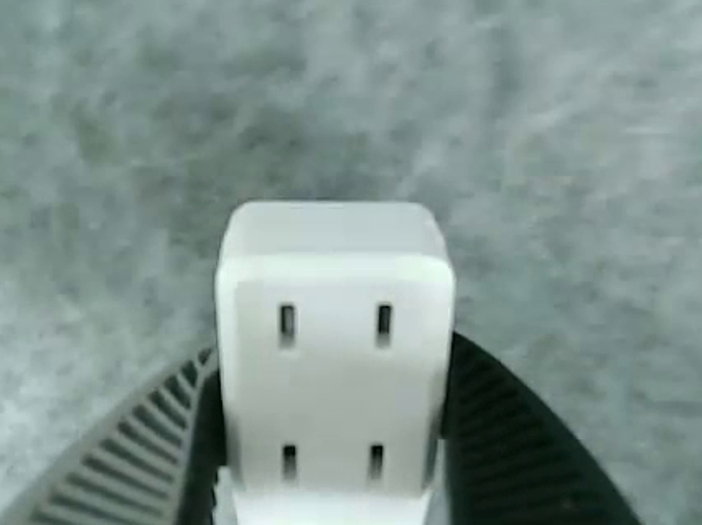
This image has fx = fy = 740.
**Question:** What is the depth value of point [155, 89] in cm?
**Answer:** 11.9 centimeters.

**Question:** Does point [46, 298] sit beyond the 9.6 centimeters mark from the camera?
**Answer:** Yes.

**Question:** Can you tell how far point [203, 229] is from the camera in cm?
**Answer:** 12.9 centimeters.

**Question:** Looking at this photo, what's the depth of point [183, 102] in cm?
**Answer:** 12.0 centimeters.

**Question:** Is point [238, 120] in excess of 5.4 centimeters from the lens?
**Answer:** Yes.

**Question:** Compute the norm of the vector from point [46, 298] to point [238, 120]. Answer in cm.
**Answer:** 5.1 centimeters.

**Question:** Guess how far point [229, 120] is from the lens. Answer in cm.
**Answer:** 12.1 centimeters.

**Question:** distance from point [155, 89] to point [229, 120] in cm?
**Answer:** 1.3 centimeters.

